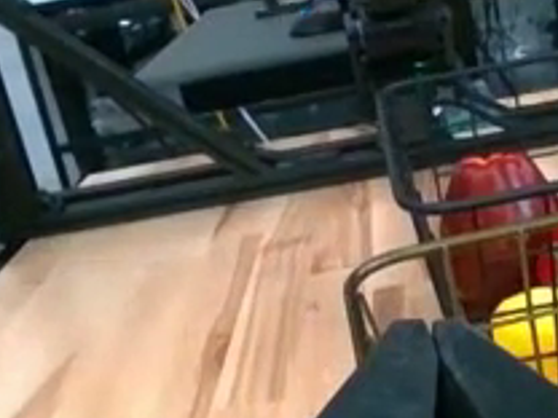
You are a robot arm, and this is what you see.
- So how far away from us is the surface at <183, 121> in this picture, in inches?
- 30.3 in
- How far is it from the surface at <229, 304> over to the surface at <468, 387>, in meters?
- 0.515 m
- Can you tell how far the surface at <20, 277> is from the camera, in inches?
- 29.1 in
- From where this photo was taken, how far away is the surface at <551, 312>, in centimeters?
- 35.8 cm
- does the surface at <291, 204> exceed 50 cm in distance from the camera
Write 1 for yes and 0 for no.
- 1
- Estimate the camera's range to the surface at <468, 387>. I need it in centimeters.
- 8.4 cm
